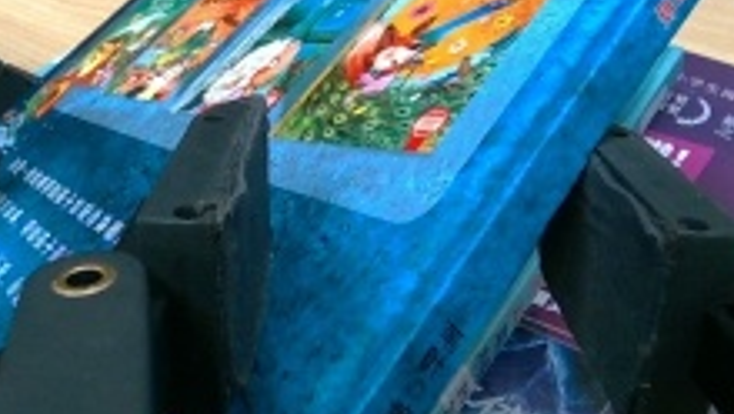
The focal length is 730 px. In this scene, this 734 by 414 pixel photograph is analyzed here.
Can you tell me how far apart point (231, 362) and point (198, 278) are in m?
0.01

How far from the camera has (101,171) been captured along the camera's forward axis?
0.17 metres

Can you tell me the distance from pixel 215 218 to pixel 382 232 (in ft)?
0.08

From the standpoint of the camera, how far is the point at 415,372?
3.05 inches

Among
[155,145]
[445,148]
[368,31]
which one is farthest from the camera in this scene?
[155,145]

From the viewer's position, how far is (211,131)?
9.0 cm

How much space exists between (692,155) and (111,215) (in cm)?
16.2

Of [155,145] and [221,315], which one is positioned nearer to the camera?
[221,315]

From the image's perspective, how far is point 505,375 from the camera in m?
0.17

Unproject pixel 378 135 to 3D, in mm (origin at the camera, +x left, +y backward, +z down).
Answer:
(-2, -105, -10)

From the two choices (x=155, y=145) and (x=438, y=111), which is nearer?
(x=438, y=111)

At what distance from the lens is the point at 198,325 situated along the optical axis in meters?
0.07

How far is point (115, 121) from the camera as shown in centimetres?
19.0

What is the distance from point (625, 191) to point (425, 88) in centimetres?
3.7

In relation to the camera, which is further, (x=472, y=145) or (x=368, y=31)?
(x=368, y=31)

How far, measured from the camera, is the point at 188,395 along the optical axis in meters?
0.08

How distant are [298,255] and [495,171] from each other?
28 millimetres

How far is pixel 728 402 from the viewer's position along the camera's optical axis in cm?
7.3

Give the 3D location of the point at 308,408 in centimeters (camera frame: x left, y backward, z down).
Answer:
(0.6, -7.8, 2.1)

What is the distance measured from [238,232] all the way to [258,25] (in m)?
0.12

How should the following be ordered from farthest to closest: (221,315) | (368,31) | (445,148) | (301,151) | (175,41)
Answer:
(175,41) > (368,31) > (301,151) > (445,148) > (221,315)

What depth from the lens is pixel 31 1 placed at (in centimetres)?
40.5

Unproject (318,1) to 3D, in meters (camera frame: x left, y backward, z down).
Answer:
(0.012, -0.175, -0.051)
